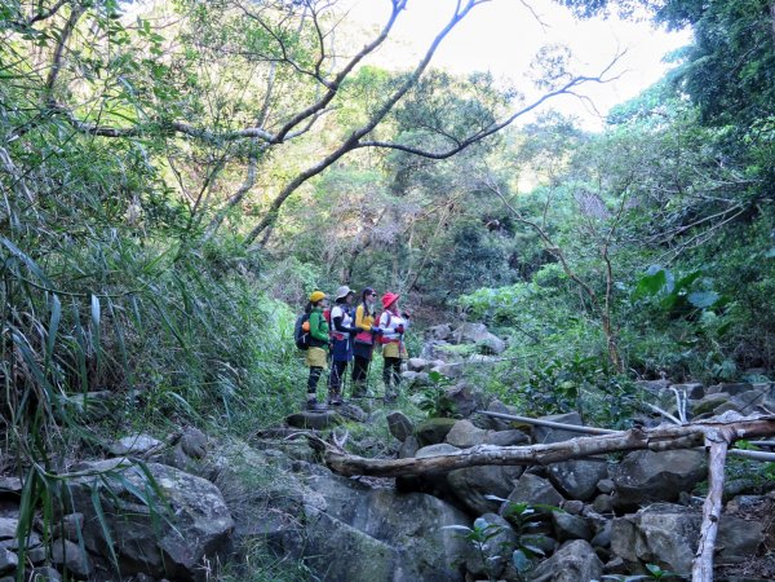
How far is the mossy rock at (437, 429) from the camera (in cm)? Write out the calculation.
Opposite edges: (414, 430), (455, 422)
Real size ≈ 31.2 cm
Size in pixels = sqrt((455 - 414)^2 + (430 - 422)^2) = 42 px
Focal length ≈ 700 px
Depth = focal length * real size / size in pixels = 700 * 31.2 / 42 = 520.0 cm
